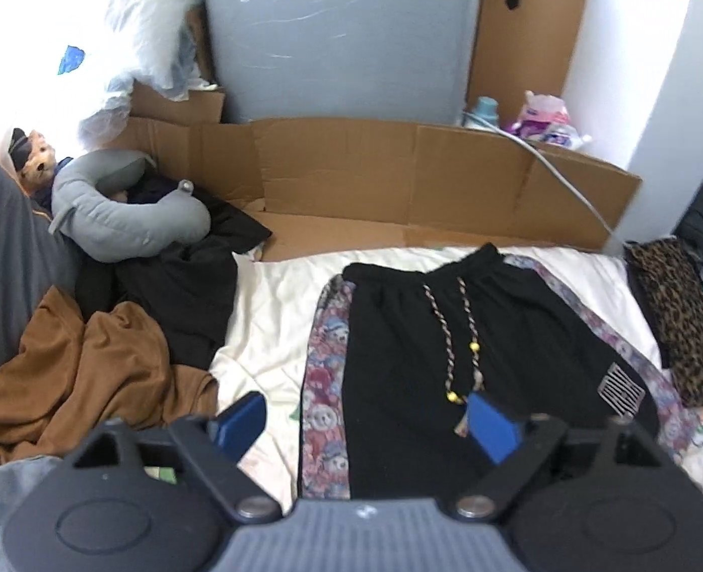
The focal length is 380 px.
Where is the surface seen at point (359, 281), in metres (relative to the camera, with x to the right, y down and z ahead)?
(0.012, -0.006, 0.582)

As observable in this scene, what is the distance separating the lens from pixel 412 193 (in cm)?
71.6

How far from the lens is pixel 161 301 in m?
0.494

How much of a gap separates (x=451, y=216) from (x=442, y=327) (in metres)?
0.291

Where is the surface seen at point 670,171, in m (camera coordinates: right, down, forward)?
(0.625, -0.236, 0.504)

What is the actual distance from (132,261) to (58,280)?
128 mm

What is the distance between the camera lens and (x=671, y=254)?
1.894 ft

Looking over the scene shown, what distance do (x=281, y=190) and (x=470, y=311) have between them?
0.450m

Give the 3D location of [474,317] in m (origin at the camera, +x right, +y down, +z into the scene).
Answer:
(0.191, 0.049, 0.554)

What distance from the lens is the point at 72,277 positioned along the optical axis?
1.482 ft

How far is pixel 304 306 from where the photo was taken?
1.955ft

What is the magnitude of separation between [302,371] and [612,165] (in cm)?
65.9

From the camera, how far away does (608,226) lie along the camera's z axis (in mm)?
623

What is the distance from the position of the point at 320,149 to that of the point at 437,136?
0.218m

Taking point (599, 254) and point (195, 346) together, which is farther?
point (599, 254)

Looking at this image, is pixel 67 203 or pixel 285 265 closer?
pixel 67 203

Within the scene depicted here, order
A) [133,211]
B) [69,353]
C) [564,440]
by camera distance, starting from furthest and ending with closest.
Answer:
[133,211], [69,353], [564,440]

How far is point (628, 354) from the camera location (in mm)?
511

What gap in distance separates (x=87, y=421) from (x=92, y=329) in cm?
13.8

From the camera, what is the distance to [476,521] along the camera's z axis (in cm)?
4.8

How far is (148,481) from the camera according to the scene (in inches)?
2.15

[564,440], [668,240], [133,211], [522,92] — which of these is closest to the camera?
[564,440]

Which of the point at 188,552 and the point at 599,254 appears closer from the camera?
the point at 188,552
